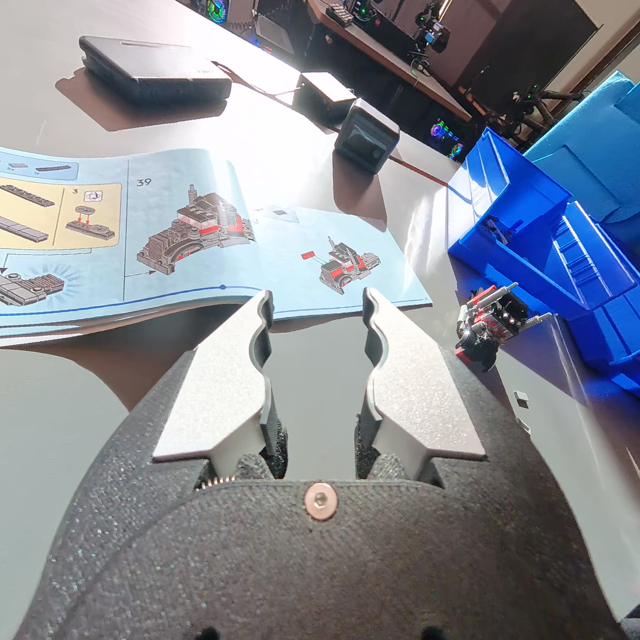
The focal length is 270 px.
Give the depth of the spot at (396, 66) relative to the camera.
159.8 centimeters.
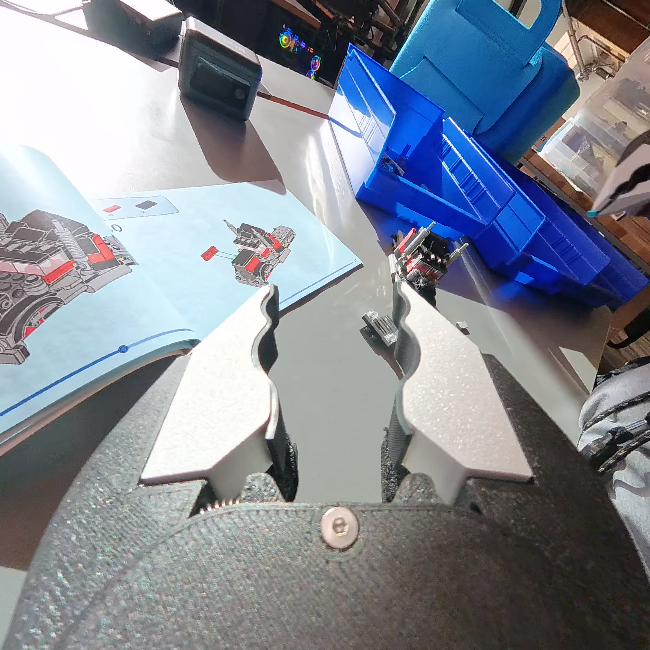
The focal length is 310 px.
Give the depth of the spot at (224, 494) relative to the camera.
6.8 centimeters.
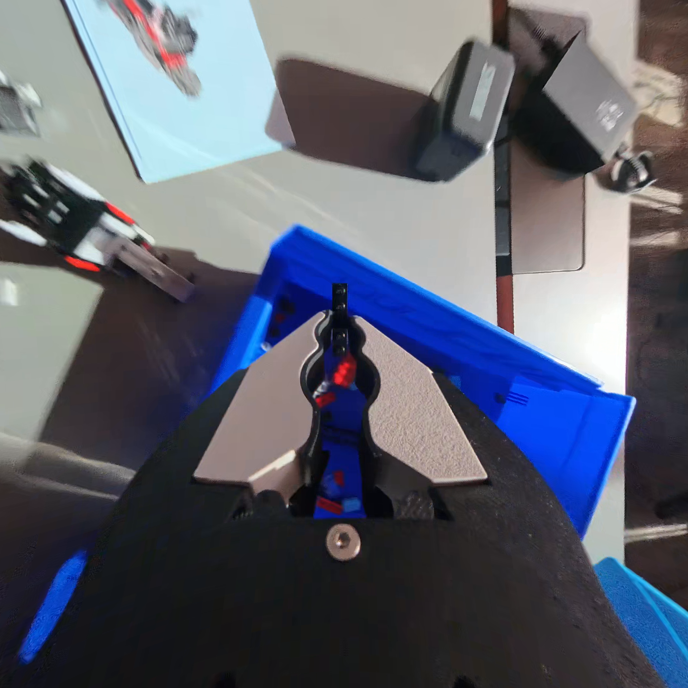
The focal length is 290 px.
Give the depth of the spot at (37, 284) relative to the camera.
21.7 centimeters.
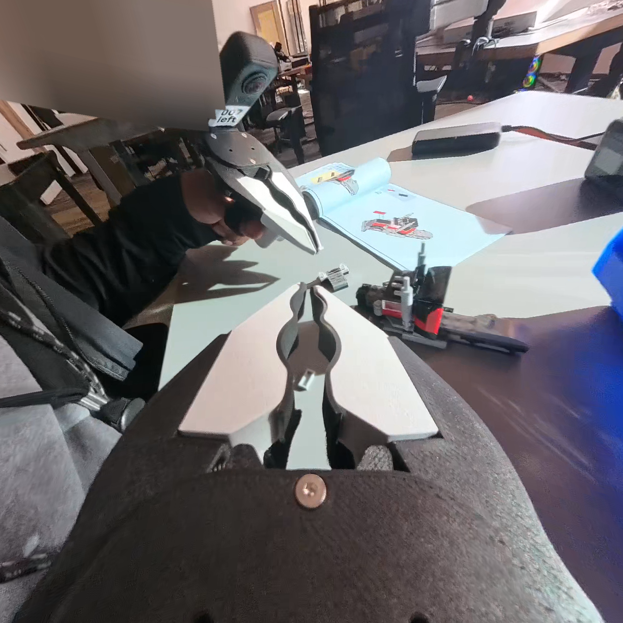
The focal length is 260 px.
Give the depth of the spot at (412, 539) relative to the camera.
4.5 centimeters.
